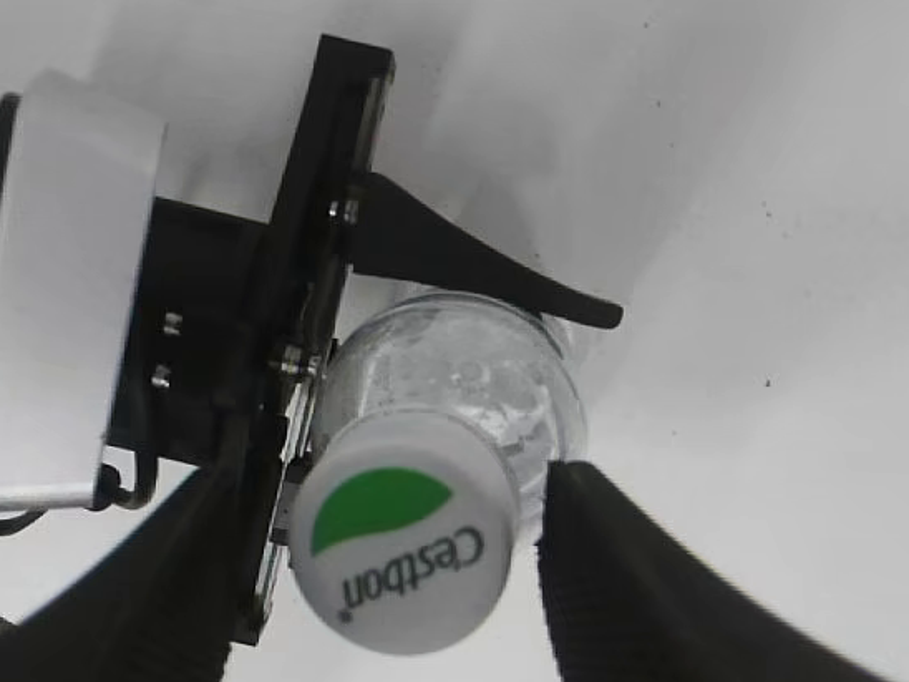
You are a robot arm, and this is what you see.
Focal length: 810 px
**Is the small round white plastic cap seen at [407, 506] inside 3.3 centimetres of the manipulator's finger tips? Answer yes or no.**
yes

